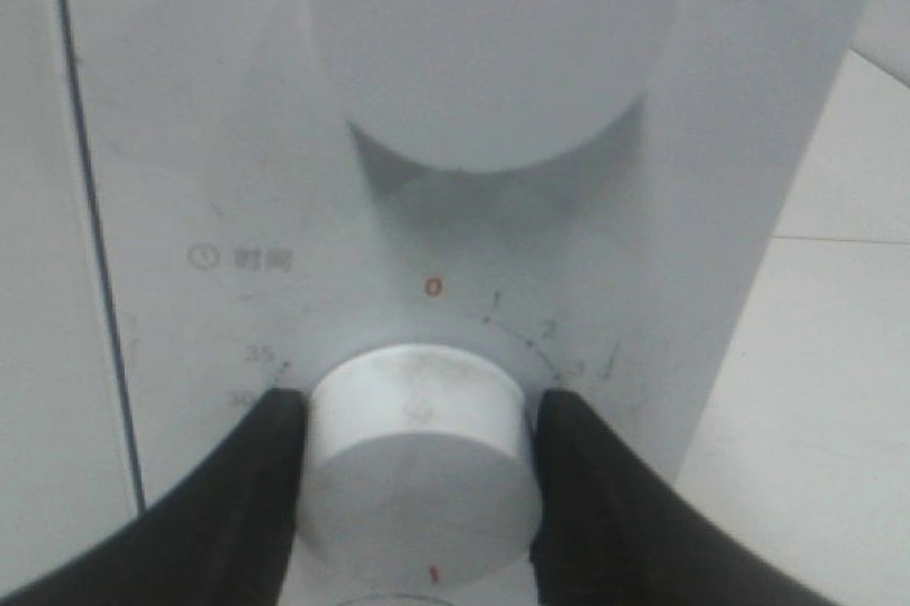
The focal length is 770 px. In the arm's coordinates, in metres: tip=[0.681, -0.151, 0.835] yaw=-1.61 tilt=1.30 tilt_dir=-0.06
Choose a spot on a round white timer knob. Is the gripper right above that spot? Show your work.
Round white timer knob: at (416, 459)
Where the gripper would land: (418, 446)
Offset right in the image: about -0.002 m
Offset up in the image: about -0.010 m
Image right, in the arm's axes = (cos(yaw), sin(yaw)) = (cos(-1.61), sin(-1.61)) = (-0.039, -0.999)
Image up, in the arm's axes = (-sin(yaw), cos(yaw)) = (0.999, -0.039)
Move = offset right * image right + offset up * image up = -0.002 * (-0.039, -0.999) + (-0.010) * (0.999, -0.039) = (-0.010, 0.002) m
Goal = tip + move = (0.681, -0.151) + (-0.010, 0.002) = (0.671, -0.149) m
Length of the move = sqrt((-0.010)^2 + 0.002^2) = 0.010 m
Lined up (within 0.02 m)? 0.010 < 0.02, so yes
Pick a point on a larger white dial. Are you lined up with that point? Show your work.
Larger white dial: at (495, 14)
Where the gripper would land: (418, 446)
Offset right in the image: about 0.001 m
Offset up in the image: about -0.005 m, ignoring height (the point only appears above the landing spot because of the viewpoint)
Image right, in the arm's axes = (cos(yaw), sin(yaw)) = (cos(-1.61), sin(-1.61)) = (-0.039, -0.999)
Image up, in the arm's axes = (-sin(yaw), cos(yaw)) = (0.999, -0.039)
Move = offset right * image right + offset up * image up = 0.001 * (-0.039, -0.999) + (-0.005) * (0.999, -0.039) = (-0.005, -0.001) m
Goal = tip + move = (0.681, -0.151) + (-0.005, -0.001) = (0.676, -0.152) m
Length of the move = sqrt((-0.005)^2 + (-0.001)^2) = 0.005 m
Lined up (within 0.02 m)? 0.005 < 0.02, so yes
